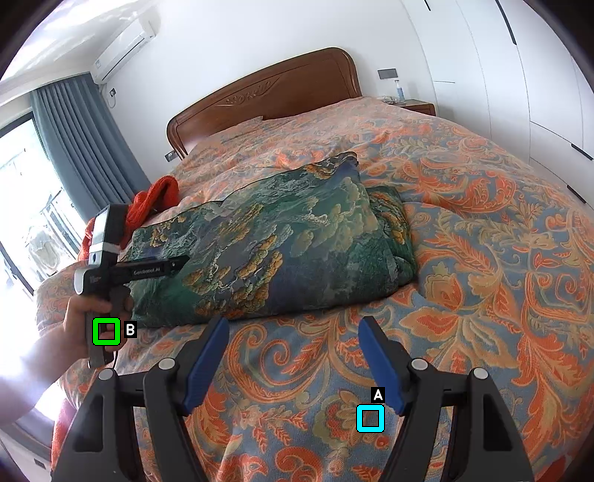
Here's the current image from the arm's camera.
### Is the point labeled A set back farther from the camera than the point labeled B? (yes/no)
No.

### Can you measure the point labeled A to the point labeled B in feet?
1.0

